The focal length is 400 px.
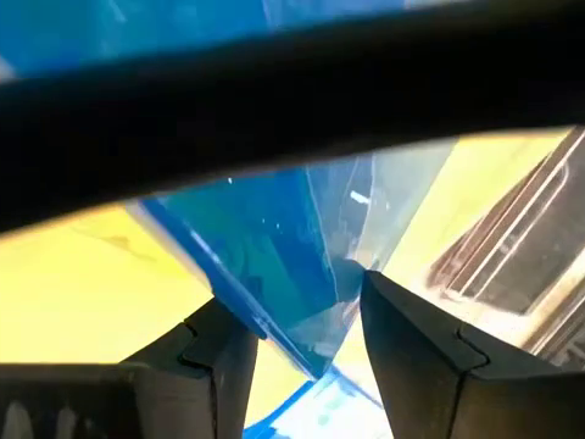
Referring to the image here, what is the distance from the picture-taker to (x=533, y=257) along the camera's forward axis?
1.000 feet

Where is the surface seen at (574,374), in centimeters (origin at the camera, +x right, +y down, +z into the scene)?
(2.8, 1.5, 4.0)

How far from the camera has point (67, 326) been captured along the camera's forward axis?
0.156 metres

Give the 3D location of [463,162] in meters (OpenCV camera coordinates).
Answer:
(0.092, -0.031, 0.216)

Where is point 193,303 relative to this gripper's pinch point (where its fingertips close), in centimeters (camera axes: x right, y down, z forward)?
(-5.2, 1.8, 7.1)

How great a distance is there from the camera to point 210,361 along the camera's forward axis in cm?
6.0

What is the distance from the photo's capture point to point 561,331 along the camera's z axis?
0.516 meters

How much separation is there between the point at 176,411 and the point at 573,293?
1.875ft

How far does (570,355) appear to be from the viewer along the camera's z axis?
0.539m

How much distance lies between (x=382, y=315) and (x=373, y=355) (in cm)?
1.3

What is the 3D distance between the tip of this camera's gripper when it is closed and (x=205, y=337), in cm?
4.7

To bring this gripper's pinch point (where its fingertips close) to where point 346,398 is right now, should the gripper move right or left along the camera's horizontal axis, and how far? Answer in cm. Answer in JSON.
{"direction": "right", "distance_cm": 3.7}

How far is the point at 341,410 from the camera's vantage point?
1.048ft

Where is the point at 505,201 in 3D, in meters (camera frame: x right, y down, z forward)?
(0.131, -0.011, 0.248)

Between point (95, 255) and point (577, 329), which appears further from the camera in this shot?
point (577, 329)

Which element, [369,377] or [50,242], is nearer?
[50,242]

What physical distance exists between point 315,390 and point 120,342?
0.514 feet

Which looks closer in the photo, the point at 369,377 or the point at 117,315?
the point at 117,315

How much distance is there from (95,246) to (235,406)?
97 millimetres

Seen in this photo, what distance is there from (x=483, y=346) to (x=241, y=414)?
1.92 inches

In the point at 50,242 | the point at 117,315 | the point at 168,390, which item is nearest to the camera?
the point at 168,390

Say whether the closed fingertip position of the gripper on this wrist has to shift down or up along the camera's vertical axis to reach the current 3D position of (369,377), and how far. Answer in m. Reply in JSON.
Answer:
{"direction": "down", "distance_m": 0.106}

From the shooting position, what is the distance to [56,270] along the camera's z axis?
141 millimetres

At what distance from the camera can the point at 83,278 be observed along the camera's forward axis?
14.8 cm

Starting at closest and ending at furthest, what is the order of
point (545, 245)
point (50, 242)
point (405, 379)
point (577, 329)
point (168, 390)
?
point (168, 390)
point (405, 379)
point (50, 242)
point (545, 245)
point (577, 329)

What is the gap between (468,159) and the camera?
217 mm
